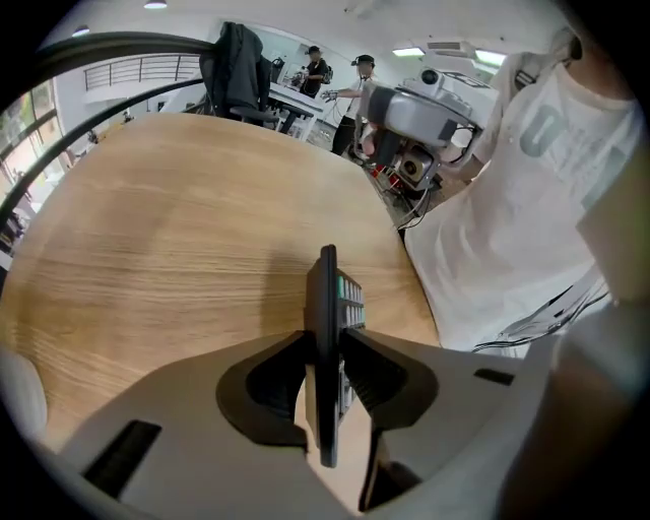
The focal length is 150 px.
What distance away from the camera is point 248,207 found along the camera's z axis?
215 millimetres

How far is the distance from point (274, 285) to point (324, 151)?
1.704 ft

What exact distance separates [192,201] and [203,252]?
8.9 centimetres

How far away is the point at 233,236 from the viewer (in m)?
0.182

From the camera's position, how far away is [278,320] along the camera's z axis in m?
0.161

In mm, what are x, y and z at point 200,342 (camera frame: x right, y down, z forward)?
(-116, 81, 110)

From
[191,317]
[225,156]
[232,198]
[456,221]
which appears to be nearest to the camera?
[191,317]

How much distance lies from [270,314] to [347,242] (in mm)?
190

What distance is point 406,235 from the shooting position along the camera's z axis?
16.02 inches

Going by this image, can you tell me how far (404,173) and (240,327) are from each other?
264mm

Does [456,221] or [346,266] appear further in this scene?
[456,221]

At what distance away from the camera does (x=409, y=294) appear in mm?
312

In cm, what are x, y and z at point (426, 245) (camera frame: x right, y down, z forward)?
(26.7, -3.2, 35.7)

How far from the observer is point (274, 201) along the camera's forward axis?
0.248 m

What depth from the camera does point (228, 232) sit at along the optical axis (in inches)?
7.10

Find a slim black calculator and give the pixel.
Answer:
[325,306]

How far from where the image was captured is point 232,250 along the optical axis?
6.78 inches

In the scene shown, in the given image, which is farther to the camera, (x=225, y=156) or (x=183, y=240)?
(x=225, y=156)
